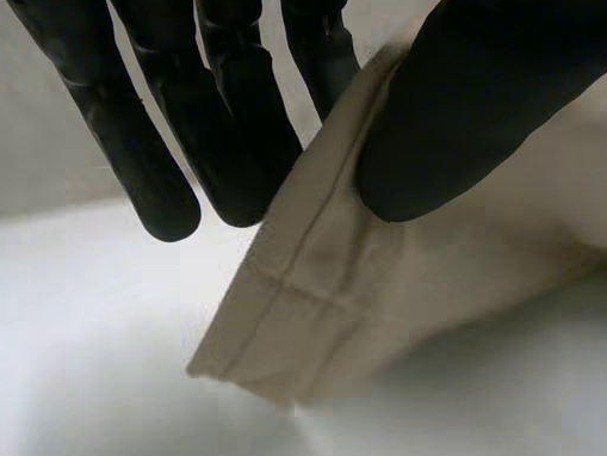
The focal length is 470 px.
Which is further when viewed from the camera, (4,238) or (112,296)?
(4,238)

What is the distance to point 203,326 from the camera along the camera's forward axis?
0.270 meters

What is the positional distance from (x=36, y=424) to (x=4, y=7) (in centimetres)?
47.9

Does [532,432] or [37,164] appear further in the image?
[37,164]

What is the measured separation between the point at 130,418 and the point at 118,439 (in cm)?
1.2

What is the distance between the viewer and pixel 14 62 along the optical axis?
0.510 m

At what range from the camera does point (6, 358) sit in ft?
0.827

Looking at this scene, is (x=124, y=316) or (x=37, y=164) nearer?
(x=124, y=316)

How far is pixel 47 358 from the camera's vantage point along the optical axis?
249 millimetres

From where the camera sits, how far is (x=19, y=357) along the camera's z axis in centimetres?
25.2

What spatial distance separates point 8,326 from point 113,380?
0.107 metres

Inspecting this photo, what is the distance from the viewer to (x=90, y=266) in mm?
366

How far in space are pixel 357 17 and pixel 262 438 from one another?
0.645 metres

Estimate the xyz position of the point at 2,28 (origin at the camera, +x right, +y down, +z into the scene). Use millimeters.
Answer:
(-325, -216, 496)

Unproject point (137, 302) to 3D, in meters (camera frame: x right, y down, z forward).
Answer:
(-0.108, 0.049, 0.302)

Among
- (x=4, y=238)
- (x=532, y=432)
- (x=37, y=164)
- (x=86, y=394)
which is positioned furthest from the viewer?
(x=37, y=164)

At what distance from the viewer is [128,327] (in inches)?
10.78

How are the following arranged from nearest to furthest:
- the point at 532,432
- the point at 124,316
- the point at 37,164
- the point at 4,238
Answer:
the point at 532,432 < the point at 124,316 < the point at 4,238 < the point at 37,164

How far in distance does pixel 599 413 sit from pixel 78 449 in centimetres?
21.4

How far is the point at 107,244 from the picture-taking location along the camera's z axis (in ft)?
1.363

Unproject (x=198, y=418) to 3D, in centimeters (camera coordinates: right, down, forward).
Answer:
(-4.5, 8.2, 20.0)

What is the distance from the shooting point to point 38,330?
0.278m

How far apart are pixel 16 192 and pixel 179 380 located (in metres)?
0.439
